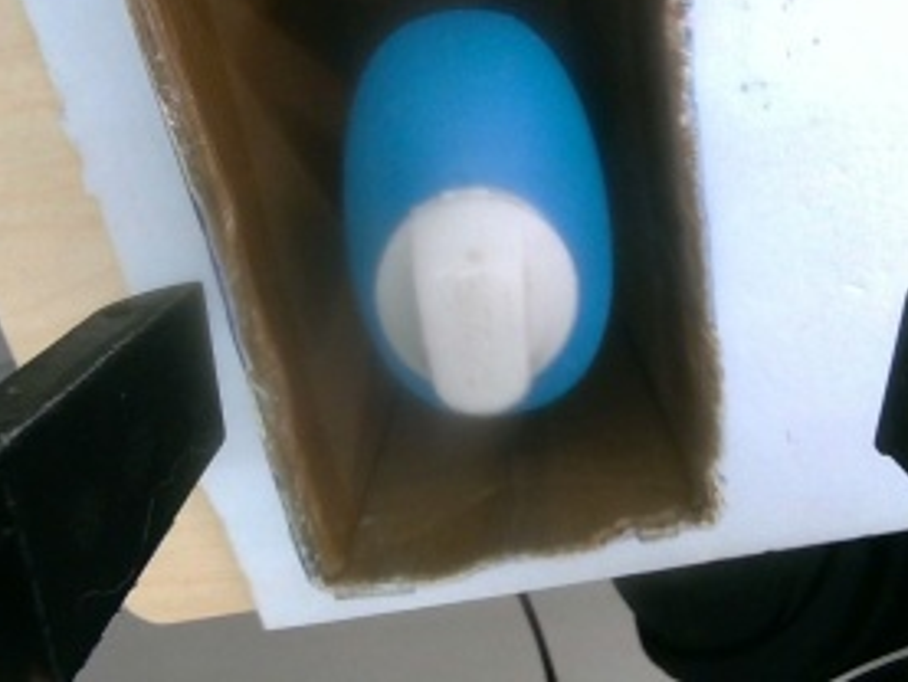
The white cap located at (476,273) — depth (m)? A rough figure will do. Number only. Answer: 0.11
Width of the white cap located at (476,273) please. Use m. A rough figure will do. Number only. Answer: 0.03
